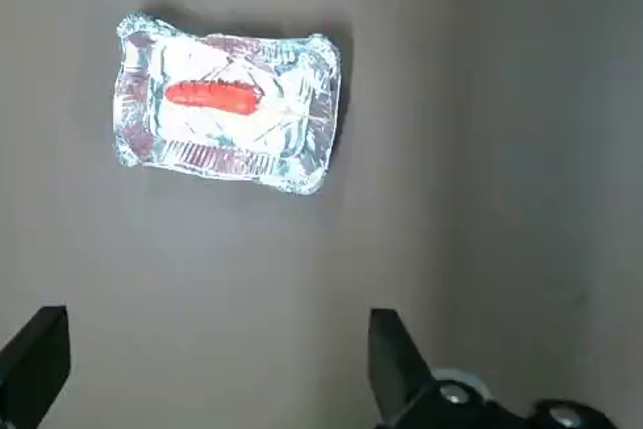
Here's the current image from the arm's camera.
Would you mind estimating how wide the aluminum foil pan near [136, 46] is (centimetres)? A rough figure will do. 15
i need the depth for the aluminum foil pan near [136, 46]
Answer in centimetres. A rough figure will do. 52
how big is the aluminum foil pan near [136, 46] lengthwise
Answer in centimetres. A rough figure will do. 23
